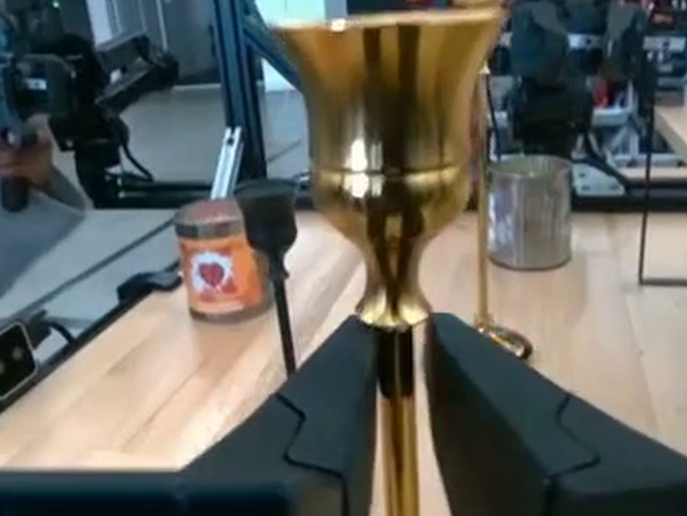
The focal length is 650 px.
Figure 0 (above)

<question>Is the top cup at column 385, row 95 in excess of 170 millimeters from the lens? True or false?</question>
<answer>false</answer>
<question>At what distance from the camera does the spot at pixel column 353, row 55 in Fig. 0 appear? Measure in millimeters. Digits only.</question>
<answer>80</answer>
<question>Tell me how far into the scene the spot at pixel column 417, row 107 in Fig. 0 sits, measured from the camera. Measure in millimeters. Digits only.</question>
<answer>82</answer>
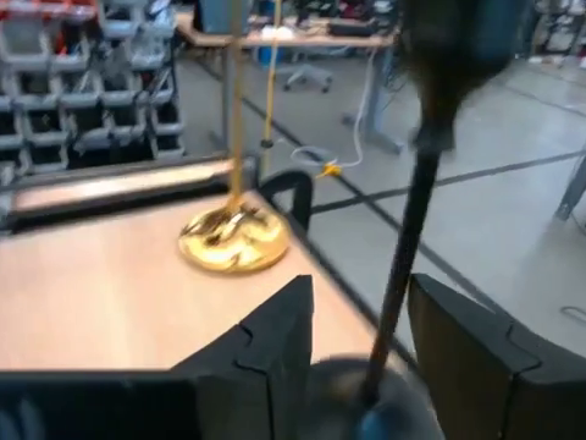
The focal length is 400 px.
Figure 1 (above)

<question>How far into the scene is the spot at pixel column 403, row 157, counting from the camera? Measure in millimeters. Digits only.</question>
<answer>2818</answer>
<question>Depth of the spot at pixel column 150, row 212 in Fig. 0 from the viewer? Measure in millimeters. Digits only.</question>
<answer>880</answer>
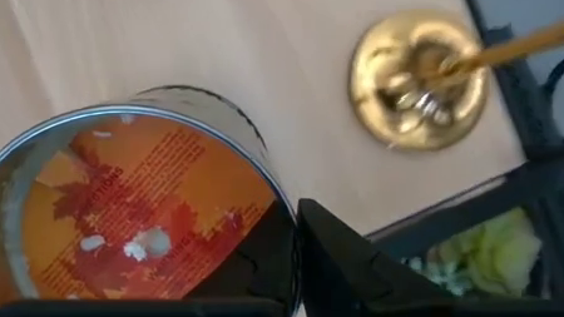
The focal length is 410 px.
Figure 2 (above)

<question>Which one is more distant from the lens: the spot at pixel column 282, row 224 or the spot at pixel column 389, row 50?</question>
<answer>spot at pixel column 389, row 50</answer>
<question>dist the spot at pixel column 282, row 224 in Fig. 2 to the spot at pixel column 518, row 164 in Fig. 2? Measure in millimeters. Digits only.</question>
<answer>166</answer>
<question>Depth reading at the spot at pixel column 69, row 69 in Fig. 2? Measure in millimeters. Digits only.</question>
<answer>305</answer>
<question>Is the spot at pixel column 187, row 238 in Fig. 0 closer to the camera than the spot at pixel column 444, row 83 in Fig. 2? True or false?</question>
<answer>false</answer>
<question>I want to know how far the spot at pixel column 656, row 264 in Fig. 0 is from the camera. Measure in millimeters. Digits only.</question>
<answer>575</answer>
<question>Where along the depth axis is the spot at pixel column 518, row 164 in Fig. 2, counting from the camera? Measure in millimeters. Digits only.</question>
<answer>207</answer>
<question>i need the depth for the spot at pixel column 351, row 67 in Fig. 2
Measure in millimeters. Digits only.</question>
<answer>189</answer>
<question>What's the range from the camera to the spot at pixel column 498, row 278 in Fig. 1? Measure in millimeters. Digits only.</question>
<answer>1791</answer>
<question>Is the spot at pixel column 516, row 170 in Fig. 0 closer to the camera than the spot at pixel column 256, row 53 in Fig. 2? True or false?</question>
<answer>false</answer>
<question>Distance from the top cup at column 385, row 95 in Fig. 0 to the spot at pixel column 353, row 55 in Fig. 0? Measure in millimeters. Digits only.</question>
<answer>6</answer>
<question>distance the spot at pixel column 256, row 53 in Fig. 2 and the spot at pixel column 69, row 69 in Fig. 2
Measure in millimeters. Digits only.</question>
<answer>199</answer>
